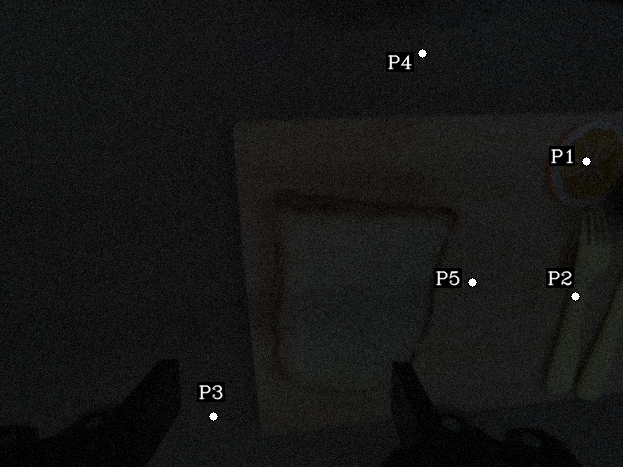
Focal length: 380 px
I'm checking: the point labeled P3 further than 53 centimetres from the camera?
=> no
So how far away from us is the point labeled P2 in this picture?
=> about 28.3 centimetres
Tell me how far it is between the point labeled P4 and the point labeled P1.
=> about 13.1 centimetres
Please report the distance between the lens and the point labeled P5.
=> about 27.5 centimetres
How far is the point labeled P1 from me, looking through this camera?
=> about 24.8 centimetres
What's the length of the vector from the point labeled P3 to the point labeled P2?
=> about 29.7 centimetres
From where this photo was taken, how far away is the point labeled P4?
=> about 23.3 centimetres
